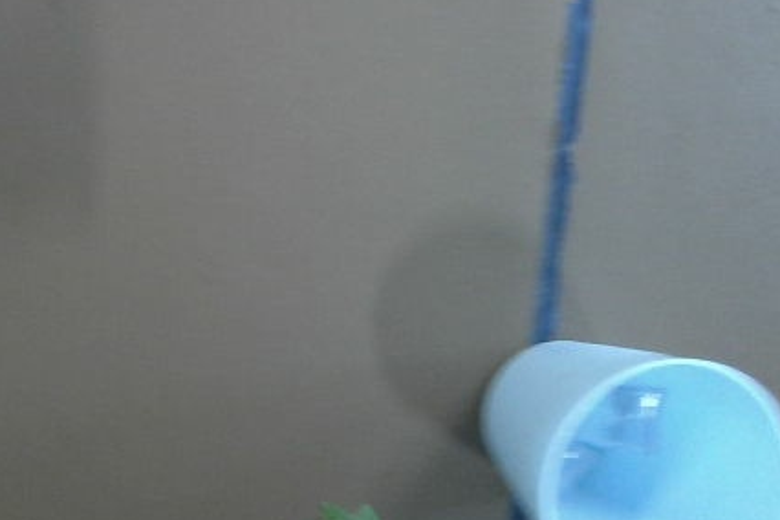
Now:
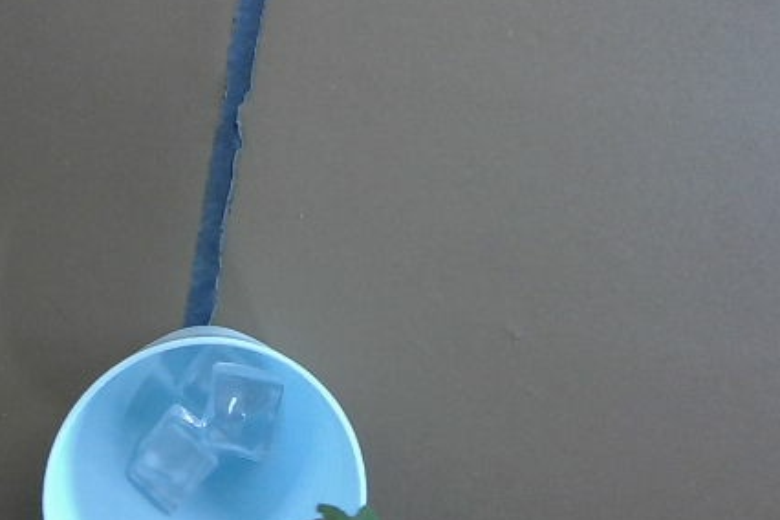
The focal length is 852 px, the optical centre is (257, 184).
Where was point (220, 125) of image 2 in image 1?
[553, 164]
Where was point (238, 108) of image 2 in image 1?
[568, 149]
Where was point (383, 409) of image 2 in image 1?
hidden
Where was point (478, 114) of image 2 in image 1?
[772, 140]
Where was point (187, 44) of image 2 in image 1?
[522, 96]
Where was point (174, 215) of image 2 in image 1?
[519, 246]
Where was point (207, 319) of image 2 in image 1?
[551, 335]
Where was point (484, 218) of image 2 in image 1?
out of view
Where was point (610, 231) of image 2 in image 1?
out of view
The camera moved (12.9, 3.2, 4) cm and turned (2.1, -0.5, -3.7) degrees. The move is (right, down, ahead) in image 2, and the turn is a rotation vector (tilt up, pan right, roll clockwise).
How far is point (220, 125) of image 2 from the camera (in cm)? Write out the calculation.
Match in image 1: (553, 164)
Lens distortion: small
With the camera's turn undone = (553, 164) rotated by (-2.1, 0.5, 3.7) degrees = (561, 215)
Parallax in x = 561 - 220 = 341 px
Pixels from centre = 561 - 257 = 304 px
Depth = (focal length * move right - pixels from centre * move ahead) / parallax = (852 * 12.9 - 304 * 4) / 341 = (10990.8 - 1216) / 341 = 9774.8 / 341 = 28.7 cm
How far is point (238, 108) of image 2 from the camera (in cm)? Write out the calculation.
Match in image 1: (568, 149)
Lens distortion: small
With the camera's turn undone = (568, 149) rotated by (-2.1, 0.5, 3.7) degrees = (577, 201)
Parallax in x = 577 - 238 = 339 px
Pixels from centre = 577 - 257 = 320 px
Depth = (focal length * move right - pixels from centre * move ahead) / parallax = (852 * 12.9 - 320 * 4) / 339 = (10990.8 - 1280) / 339 = 9710.8 / 339 = 28.6 cm
